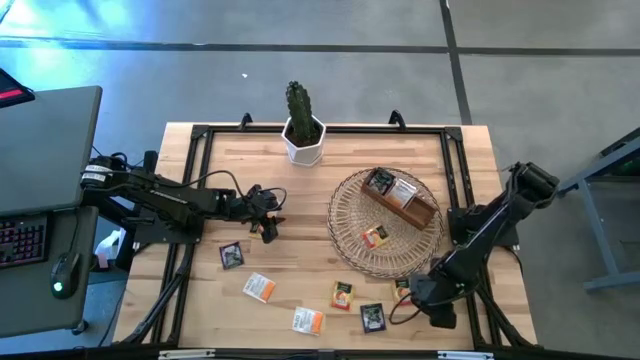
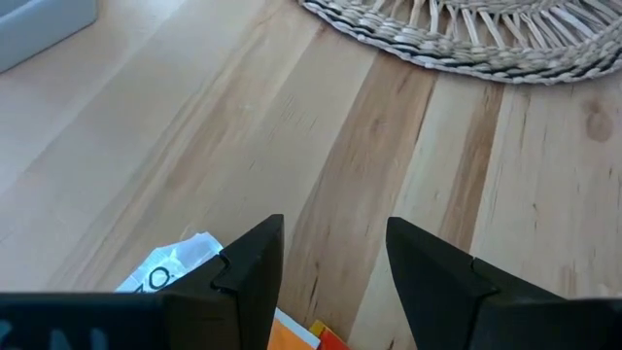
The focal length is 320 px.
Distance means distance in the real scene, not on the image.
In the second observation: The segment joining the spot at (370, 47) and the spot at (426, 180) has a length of 10.0 cm.
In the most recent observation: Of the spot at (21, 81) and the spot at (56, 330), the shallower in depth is the spot at (56, 330).
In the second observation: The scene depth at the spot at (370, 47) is 21.2 cm.
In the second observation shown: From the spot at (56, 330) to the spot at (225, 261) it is 3.9 cm.
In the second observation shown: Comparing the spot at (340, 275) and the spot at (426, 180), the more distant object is the spot at (426, 180).
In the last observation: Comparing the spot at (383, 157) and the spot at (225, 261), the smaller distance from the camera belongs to the spot at (225, 261).
